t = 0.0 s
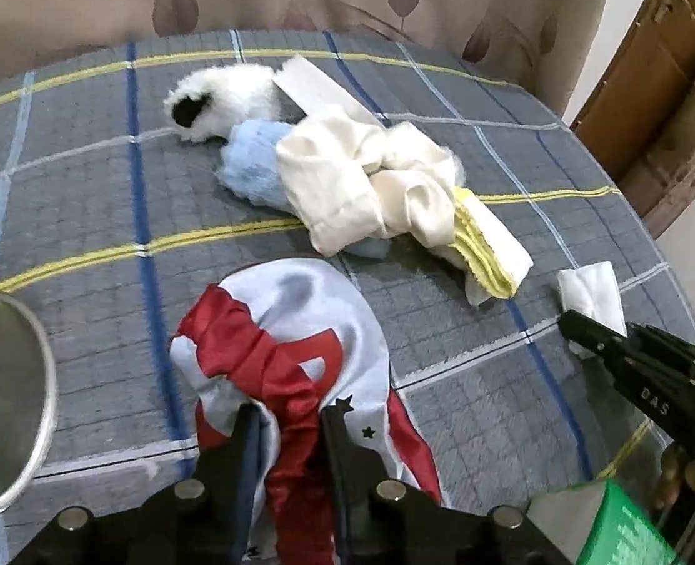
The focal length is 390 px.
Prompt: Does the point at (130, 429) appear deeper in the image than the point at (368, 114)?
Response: no

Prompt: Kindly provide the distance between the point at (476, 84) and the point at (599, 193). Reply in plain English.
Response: My estimate is 8.2 inches.

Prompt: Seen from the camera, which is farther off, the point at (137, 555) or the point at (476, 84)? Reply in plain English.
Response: The point at (476, 84), by depth.

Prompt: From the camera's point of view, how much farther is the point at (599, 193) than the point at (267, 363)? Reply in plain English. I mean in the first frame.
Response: 10.1 inches farther.

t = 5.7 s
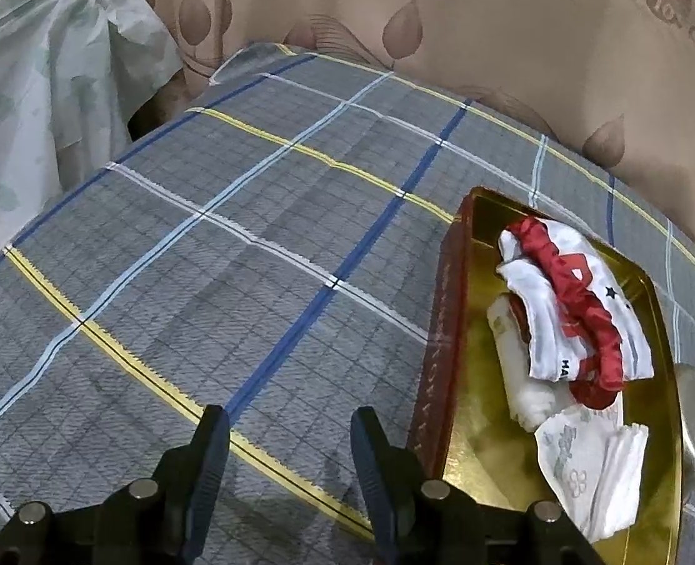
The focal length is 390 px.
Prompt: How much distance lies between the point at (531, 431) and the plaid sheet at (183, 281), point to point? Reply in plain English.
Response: They're about 8.4 inches apart.

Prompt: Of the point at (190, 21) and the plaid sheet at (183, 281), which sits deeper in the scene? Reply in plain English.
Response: It would be the point at (190, 21).

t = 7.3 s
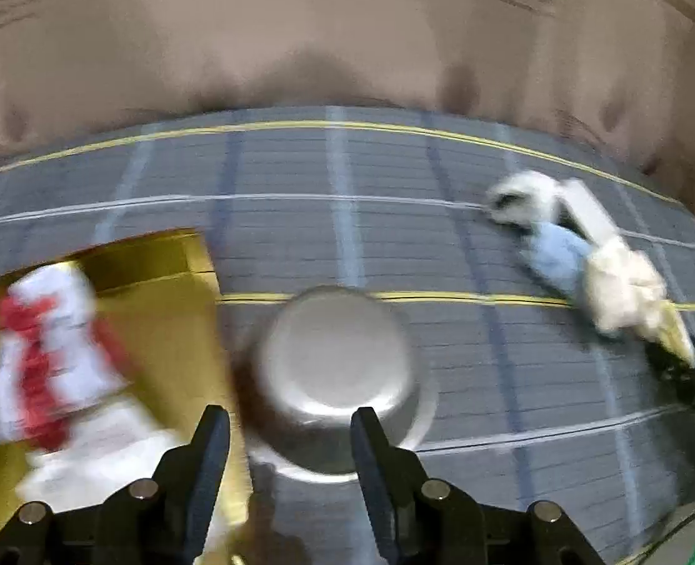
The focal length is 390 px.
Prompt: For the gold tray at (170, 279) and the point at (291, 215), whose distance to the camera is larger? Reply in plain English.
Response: the point at (291, 215)

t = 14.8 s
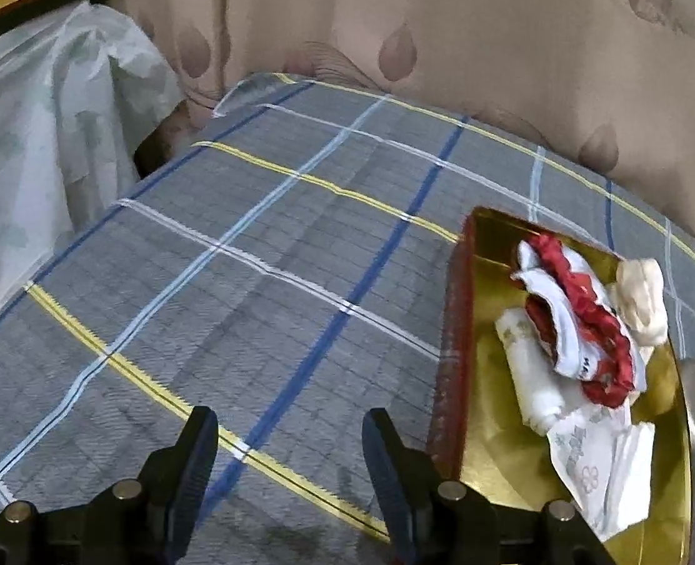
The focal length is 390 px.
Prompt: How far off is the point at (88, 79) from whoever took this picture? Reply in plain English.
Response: Somewhere near 19.5 inches.

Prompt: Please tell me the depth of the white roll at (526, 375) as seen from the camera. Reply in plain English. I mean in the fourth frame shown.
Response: About 7.8 inches.

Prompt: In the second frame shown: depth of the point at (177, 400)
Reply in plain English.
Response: Approximately 6.6 inches.

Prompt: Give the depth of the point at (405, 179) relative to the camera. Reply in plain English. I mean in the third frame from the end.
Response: Estimated at 12.2 inches.

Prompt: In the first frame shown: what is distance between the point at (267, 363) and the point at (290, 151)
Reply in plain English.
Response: Just about 3.9 inches.

